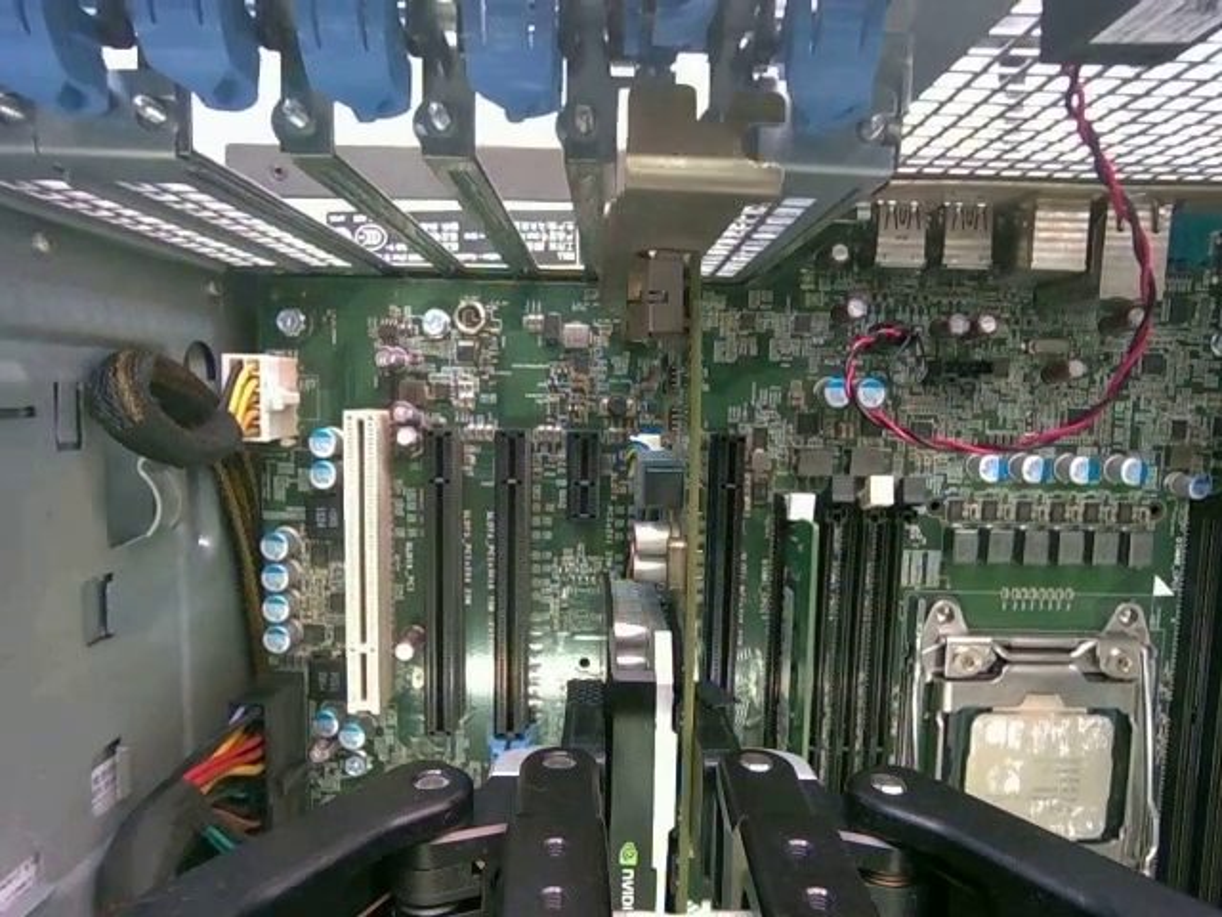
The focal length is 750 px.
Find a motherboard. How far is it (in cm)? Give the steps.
Location: (961, 616)
Edges: (267, 525), (1187, 552)
Apparent size = √((1187 - 267)² + (552 - 525)²) = 920 px
Physical size ≈ 27.3 cm
Distance from the camera = focal length · physical size / apparent size = 750 · 27.3 / 920 = 22.3 cm
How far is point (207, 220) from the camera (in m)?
0.147
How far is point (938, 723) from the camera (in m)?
0.222
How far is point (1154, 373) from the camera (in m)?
0.217
